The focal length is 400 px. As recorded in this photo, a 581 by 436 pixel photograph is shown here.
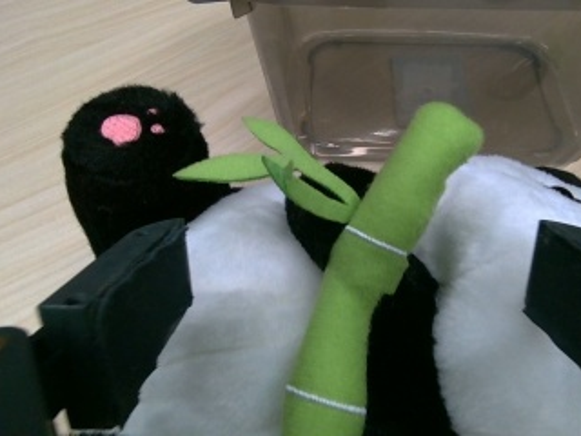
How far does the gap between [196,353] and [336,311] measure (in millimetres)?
42

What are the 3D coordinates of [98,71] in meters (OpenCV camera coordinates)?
(-0.144, -0.111, 0.310)

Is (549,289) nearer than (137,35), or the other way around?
(549,289)

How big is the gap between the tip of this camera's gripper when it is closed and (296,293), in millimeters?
27

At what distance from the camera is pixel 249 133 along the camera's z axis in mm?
270

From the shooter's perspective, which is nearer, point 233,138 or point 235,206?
point 235,206

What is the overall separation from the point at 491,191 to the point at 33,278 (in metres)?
0.241

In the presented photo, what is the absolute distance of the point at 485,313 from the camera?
0.112 metres

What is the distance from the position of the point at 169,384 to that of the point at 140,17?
1.065 feet

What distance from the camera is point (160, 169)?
0.441 ft

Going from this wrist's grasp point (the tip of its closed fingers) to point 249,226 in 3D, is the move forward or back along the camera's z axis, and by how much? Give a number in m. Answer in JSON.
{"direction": "forward", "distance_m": 0.027}

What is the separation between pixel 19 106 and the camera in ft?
0.982

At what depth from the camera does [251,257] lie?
132 mm

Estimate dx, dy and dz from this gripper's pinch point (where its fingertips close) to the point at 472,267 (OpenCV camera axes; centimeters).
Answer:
(3.8, 0.8, 0.7)

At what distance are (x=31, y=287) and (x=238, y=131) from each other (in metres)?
0.152

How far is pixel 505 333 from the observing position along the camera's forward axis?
105mm

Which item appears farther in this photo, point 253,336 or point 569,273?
point 253,336

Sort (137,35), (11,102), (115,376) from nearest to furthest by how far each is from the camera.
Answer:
(115,376), (11,102), (137,35)

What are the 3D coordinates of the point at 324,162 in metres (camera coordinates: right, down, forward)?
(0.022, -0.036, 0.253)

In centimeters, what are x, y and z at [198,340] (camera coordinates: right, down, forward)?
(-2.5, 3.4, 11.2)

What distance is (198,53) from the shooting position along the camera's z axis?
31.2 cm

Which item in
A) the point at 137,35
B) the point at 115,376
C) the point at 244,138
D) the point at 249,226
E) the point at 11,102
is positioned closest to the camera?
the point at 115,376

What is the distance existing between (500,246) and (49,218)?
250 mm

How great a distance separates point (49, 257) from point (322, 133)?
0.594 ft

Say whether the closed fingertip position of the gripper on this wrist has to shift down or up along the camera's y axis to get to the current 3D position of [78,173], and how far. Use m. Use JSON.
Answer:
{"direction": "up", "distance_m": 0.022}

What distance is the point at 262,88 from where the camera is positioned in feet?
0.950

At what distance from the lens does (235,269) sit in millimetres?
126
